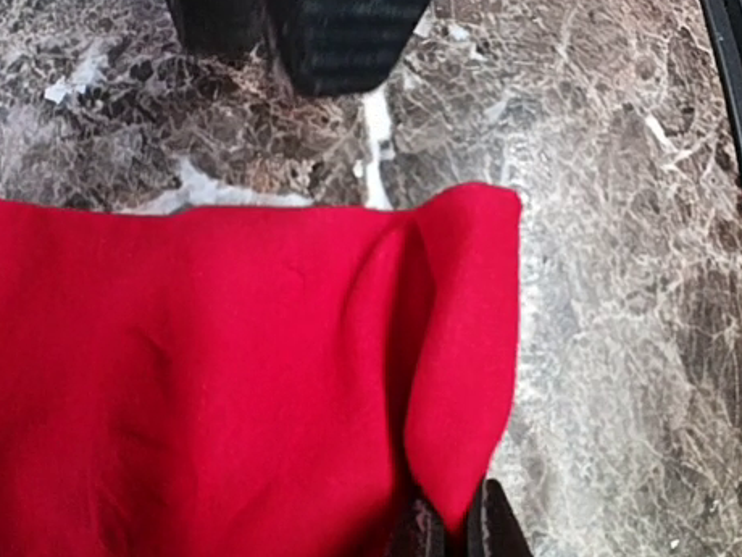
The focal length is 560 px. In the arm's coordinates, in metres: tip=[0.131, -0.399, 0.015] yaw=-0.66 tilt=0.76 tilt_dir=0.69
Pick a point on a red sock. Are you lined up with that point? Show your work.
Red sock: at (204, 401)
Going straight down, the gripper lands at: (445, 490)
Offset right in the image ≈ -0.046 m
Offset up in the image ≈ 0.017 m
Image right, in the arm's axes = (cos(yaw), sin(yaw)) = (cos(-0.66), sin(-0.66)) = (0.790, -0.613)
Image up, in the arm's axes = (-sin(yaw), cos(yaw)) = (0.613, 0.790)
Move = offset right × image right + offset up × image up = -0.046 × (0.790, -0.613) + 0.017 × (0.613, 0.790) = (-0.026, 0.042) m
New position = tip + move = (0.131, -0.399) + (-0.026, 0.042) = (0.105, -0.357) m
Distance to move = √((-0.026)² + 0.042²) = 0.049 m
Lined up (within 0.02 m)? 0.049 ≥ 0.02, so no
